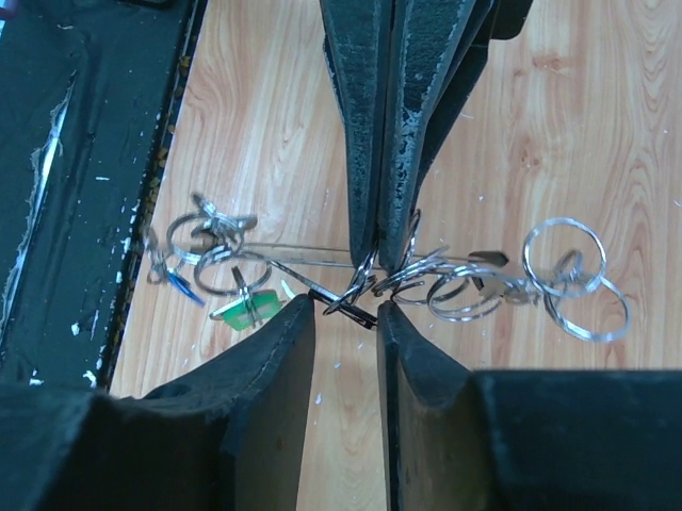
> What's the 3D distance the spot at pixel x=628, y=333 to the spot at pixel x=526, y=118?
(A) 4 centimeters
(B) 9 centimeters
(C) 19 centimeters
C
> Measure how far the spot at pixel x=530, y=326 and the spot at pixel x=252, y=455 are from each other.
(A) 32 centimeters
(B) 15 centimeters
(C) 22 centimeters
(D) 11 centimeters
A
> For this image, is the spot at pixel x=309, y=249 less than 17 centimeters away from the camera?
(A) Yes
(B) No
B
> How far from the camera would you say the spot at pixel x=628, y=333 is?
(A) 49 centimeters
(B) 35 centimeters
B
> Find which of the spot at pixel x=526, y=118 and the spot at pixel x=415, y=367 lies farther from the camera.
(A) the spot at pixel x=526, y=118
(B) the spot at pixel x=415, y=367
A
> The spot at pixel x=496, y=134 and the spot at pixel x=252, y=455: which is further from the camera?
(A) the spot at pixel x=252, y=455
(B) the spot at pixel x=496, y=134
B
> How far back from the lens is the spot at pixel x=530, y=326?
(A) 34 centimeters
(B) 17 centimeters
A
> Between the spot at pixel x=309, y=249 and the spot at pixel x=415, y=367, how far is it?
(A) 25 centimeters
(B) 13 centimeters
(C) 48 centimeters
A
